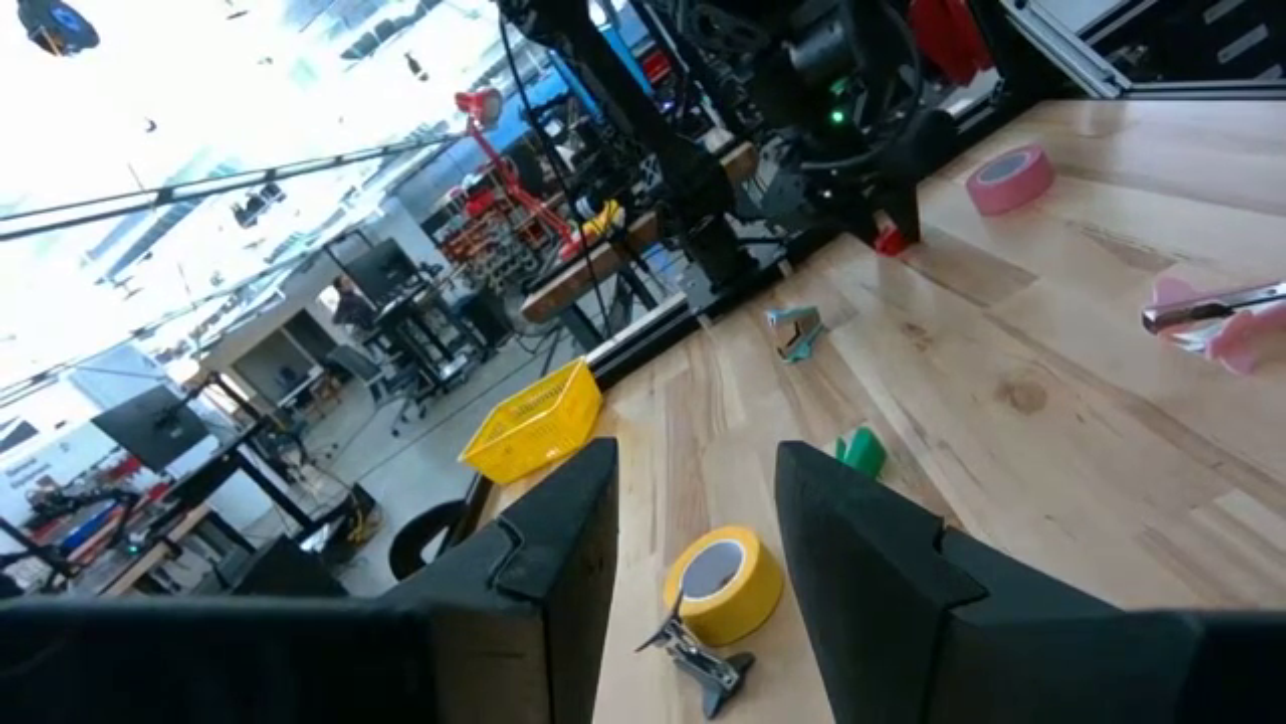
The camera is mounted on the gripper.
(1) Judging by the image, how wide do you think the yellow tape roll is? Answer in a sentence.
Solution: I'd put it at 5.6 cm.
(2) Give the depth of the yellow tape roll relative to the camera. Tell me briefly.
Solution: Roughly 35.0 cm from the viewpoint.
